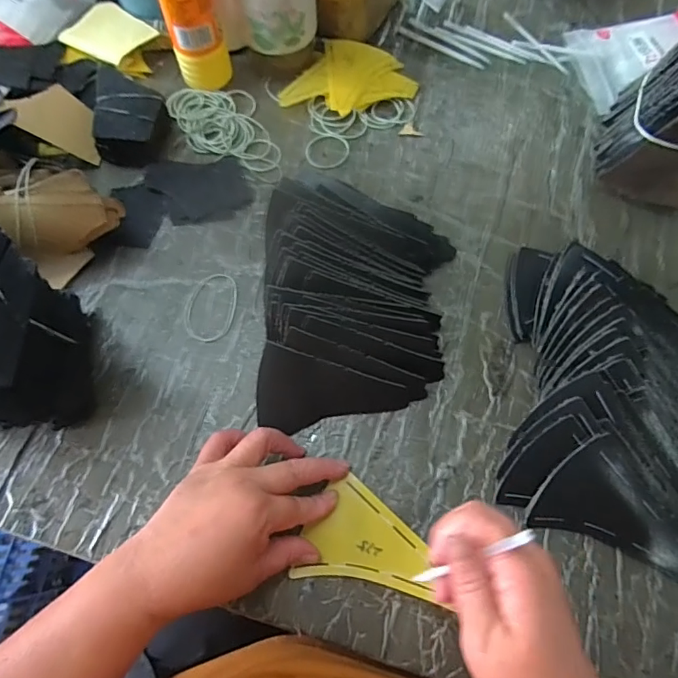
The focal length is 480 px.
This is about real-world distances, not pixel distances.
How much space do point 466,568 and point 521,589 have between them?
0.029 metres

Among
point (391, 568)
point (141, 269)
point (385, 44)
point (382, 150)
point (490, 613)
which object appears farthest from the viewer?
point (385, 44)

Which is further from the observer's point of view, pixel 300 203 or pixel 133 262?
pixel 133 262

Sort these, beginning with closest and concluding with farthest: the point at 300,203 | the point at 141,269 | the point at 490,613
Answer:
the point at 490,613 → the point at 300,203 → the point at 141,269

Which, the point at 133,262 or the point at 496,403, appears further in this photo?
the point at 133,262

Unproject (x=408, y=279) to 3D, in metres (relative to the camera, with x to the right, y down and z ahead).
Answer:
(0.060, -0.052, 0.420)

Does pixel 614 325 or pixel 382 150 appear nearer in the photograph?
pixel 614 325

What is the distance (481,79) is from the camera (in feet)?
1.763

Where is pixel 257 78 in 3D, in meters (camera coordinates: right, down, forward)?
(-0.093, -0.298, 0.552)

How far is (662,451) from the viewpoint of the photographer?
359mm

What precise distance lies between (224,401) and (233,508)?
0.388ft

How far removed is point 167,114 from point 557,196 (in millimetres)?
409

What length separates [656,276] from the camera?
44.9 centimetres

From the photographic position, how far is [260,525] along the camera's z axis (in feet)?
1.024

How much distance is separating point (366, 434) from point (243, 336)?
0.141 metres

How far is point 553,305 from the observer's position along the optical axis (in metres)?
0.407

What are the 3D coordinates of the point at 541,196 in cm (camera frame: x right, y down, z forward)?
(20.2, -14.2, 48.1)

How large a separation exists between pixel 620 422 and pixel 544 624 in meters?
0.170

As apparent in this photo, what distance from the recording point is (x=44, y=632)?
0.285 metres

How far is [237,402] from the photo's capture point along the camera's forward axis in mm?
412

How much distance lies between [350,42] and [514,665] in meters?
0.588

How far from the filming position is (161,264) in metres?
0.458

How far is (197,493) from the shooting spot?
33.1cm
